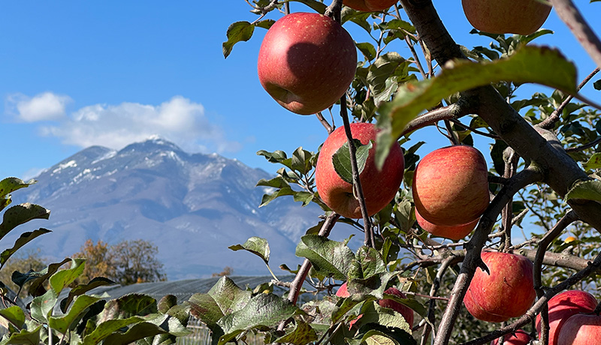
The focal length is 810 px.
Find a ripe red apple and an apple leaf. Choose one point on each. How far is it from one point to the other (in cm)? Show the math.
Ripe red apple: pixel (306, 62), depth: about 66.7 cm
Apple leaf: pixel (472, 79), depth: about 36.6 cm
Gap across the image: about 8.7 cm
Depth gap = 66.7 - 36.6 = 30.1 cm
Distance = sqrt(gap across the image^2 + depth gap^2) = sqrt(8.7^2 + 30.1^2) = 31.3 cm
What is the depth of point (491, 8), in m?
0.644
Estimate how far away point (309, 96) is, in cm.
67.9
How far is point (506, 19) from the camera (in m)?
0.652
